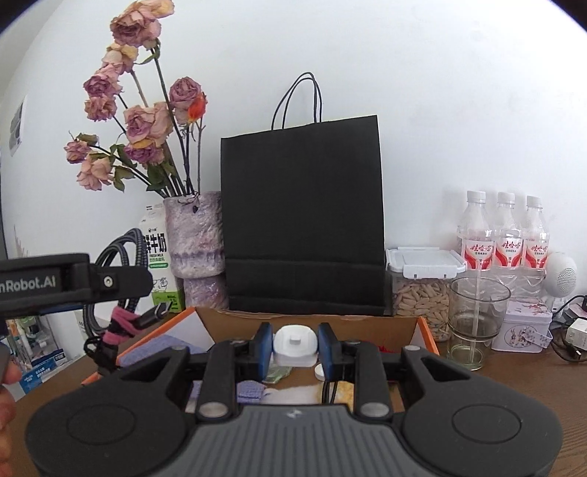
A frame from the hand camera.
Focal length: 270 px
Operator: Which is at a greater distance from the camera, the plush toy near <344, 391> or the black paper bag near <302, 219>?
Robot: black paper bag
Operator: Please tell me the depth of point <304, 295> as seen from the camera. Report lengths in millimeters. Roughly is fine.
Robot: 409
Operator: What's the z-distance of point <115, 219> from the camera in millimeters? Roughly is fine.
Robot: 691
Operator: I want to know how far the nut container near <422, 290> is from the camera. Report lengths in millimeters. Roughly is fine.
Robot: 348
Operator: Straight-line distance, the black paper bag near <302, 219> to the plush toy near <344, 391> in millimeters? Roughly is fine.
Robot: 246
